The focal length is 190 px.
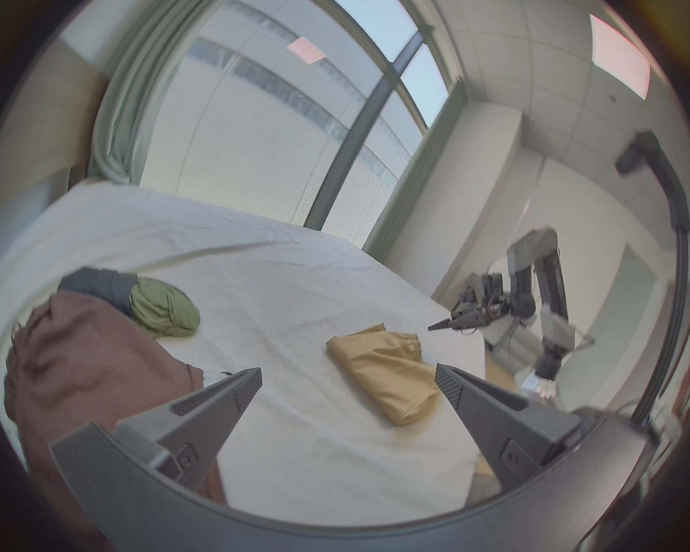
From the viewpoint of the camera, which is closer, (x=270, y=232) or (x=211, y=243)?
(x=211, y=243)

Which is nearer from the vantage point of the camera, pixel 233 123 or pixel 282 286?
pixel 282 286

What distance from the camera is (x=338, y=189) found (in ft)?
4.861

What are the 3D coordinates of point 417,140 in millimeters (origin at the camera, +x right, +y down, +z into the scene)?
(852, -1591, 1804)

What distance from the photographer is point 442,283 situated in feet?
6.859

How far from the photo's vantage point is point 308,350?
34.4 cm

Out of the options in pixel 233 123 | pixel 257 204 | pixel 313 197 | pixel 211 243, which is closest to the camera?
pixel 211 243

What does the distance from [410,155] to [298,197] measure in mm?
1447

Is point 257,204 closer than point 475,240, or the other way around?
point 257,204

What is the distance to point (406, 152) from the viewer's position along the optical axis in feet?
5.905

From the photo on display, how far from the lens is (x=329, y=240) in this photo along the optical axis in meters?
1.388

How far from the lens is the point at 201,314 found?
0.921 ft

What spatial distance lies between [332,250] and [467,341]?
90.9cm

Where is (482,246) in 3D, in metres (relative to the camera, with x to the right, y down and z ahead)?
(1.930, -0.414, 2.231)

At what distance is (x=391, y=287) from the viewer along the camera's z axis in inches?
39.84

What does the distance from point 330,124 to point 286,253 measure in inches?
46.56

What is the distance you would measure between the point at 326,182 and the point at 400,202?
0.899 metres

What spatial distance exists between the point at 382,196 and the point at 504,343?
7.380ft

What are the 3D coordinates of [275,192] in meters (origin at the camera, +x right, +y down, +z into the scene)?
(-0.513, -0.622, 1.258)

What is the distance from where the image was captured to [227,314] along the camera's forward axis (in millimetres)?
315

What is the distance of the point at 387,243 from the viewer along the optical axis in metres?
2.238

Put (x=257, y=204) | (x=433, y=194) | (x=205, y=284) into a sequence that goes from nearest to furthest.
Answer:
(x=205, y=284) → (x=257, y=204) → (x=433, y=194)

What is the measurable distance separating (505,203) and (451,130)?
1269 millimetres
